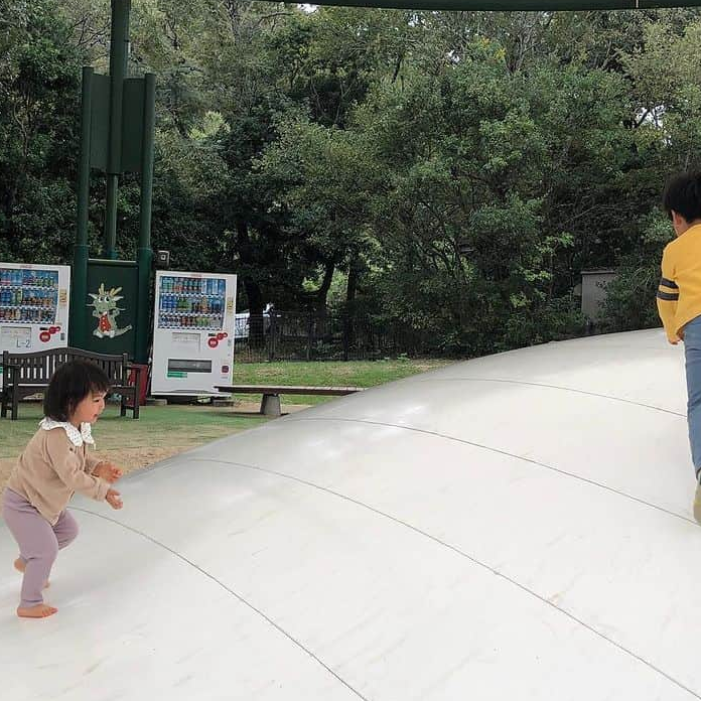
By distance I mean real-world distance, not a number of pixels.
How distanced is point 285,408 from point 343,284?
75.6ft

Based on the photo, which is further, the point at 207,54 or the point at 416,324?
the point at 207,54

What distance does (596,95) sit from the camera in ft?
81.5

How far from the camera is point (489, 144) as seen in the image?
24.5 metres

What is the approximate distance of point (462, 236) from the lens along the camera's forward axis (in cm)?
2563

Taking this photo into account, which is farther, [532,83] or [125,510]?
[532,83]

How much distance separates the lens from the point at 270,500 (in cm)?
468

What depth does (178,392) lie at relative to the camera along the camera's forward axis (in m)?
17.0

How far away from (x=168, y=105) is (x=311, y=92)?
4.24 meters

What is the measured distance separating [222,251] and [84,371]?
2834 cm

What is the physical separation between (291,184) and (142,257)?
1457 centimetres

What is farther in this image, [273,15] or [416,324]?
[273,15]

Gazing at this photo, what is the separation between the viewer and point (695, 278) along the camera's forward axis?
13.6 ft

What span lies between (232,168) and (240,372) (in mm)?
7844

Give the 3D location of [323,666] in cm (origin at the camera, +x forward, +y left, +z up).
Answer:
(346, 8, -100)

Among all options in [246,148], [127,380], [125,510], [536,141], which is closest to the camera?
[125,510]

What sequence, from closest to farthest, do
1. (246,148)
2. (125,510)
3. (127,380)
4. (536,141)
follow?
1. (125,510)
2. (127,380)
3. (536,141)
4. (246,148)

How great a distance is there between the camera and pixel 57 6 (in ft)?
93.8

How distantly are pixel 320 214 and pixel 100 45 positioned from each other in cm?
997

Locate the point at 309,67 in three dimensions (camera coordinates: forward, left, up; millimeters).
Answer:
(31758, 1203, 8327)

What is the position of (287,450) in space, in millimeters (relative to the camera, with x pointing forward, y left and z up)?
(5393, 313, -497)

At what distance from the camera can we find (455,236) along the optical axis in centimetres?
2594

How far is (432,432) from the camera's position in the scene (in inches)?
204
